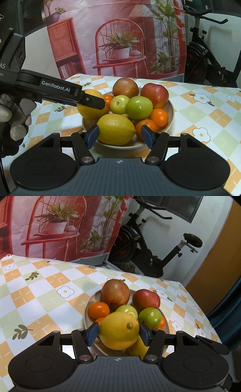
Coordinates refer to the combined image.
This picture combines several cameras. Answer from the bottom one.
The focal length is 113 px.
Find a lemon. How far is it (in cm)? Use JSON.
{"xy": [118, 330], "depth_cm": 12.6}
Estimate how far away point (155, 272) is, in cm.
115.6
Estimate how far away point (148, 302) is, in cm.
24.2
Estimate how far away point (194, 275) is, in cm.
69.0
